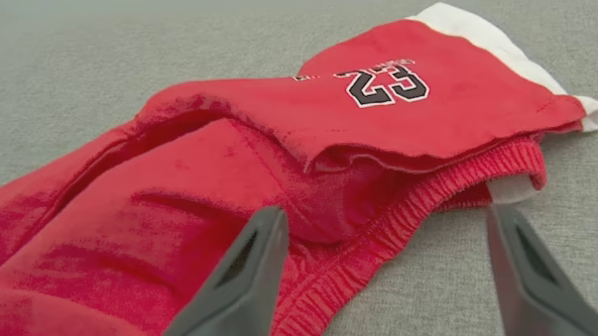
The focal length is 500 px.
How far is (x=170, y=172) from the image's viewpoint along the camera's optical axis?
0.597 ft

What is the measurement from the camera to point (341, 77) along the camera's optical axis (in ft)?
0.754

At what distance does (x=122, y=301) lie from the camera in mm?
181

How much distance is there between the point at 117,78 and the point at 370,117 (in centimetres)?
24.4

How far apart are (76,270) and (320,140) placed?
9.7 cm

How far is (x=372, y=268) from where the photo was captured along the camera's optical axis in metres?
0.189

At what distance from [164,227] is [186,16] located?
1.089 ft

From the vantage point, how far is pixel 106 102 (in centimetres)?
34.9

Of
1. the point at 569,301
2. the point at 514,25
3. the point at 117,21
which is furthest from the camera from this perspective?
the point at 117,21

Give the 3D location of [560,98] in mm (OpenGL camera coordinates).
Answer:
(117, 31, -211)

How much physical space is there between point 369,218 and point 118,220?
8.8 centimetres

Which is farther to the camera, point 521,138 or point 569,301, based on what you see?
point 521,138

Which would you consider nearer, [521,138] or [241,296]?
[241,296]

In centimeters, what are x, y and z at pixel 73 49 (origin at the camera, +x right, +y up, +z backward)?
(-18.8, 9.9, -44.7)

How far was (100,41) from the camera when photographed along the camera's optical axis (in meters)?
0.451

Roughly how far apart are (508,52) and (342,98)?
10.4cm

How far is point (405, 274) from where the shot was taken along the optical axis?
18.9cm

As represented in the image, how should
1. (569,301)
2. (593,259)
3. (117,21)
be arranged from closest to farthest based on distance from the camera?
1. (569,301)
2. (593,259)
3. (117,21)

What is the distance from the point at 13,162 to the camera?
0.315 meters

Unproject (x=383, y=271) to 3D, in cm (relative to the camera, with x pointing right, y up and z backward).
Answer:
(3.3, -4.1, -19.3)

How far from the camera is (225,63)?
35.8 cm

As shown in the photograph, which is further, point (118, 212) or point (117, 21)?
point (117, 21)

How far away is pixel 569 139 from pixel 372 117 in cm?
10.4
